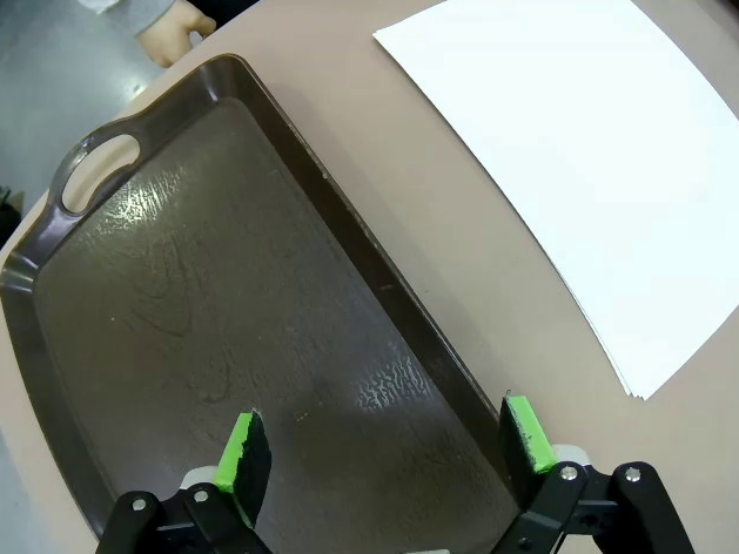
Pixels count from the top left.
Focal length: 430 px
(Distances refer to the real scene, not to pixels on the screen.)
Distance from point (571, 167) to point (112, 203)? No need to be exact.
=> 33cm
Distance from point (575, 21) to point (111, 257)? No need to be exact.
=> 39cm
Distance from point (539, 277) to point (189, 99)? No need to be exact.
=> 27cm
